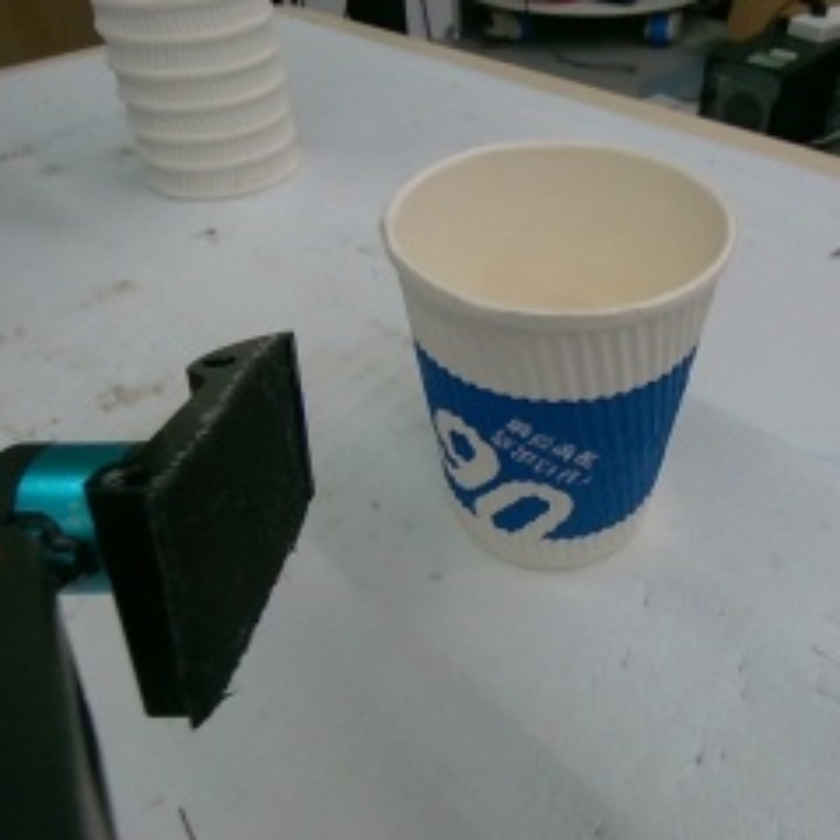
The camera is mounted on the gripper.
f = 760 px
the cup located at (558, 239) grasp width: 62 millimetres
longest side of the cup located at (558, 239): 102 millimetres
